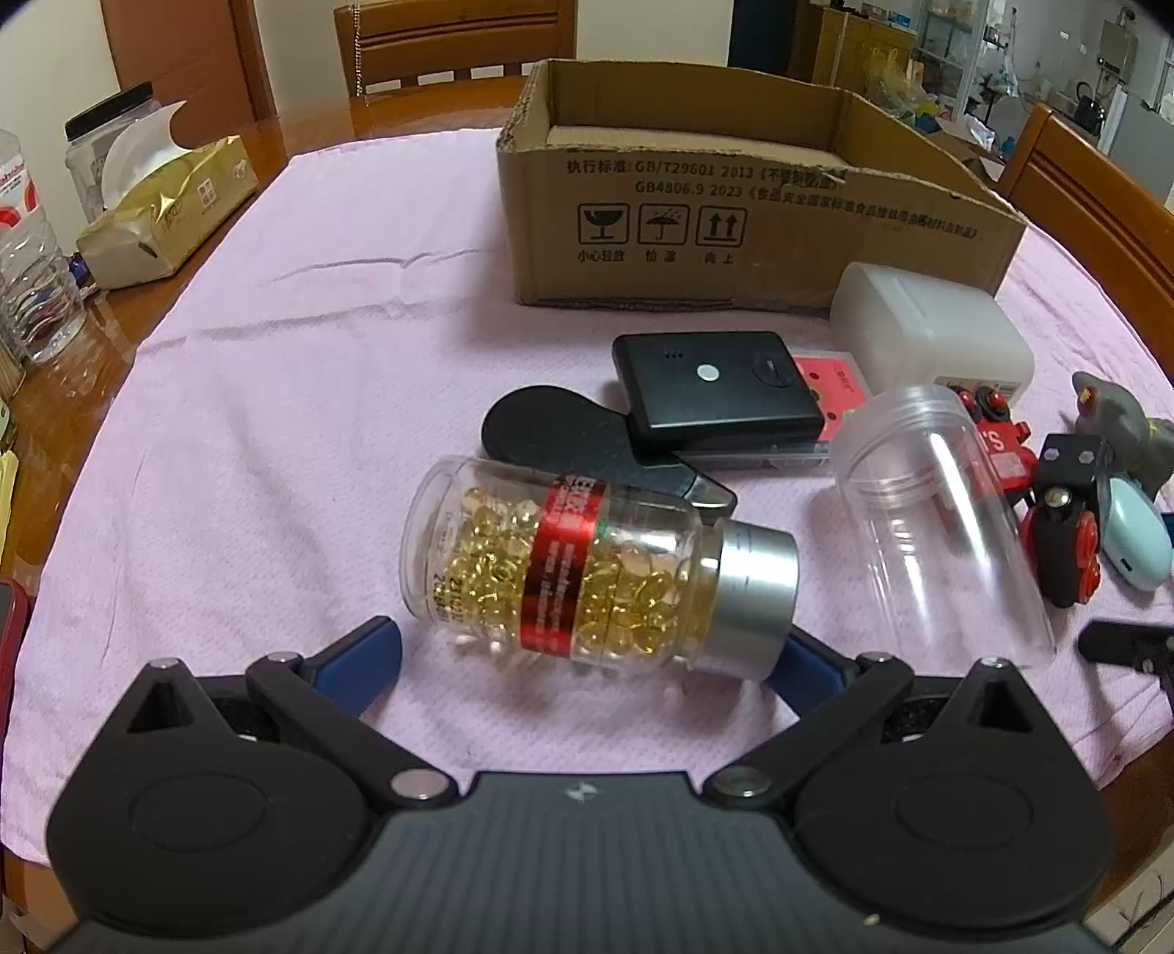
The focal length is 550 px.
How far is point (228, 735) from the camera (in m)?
0.061
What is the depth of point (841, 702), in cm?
7.6
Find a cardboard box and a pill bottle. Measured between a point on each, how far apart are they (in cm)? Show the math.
Cardboard box: at (654, 183), depth ≈ 18.3 cm
Pill bottle: at (588, 571), depth ≈ 11.9 cm
Offset across the image ≈ 13.7 cm
Depth offset = 18.3 - 11.9 = 6.4 cm
Total distance = √(offset across the image² + depth offset²) = √(13.7² + 6.4²) = 15.1 cm
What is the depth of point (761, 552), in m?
0.118
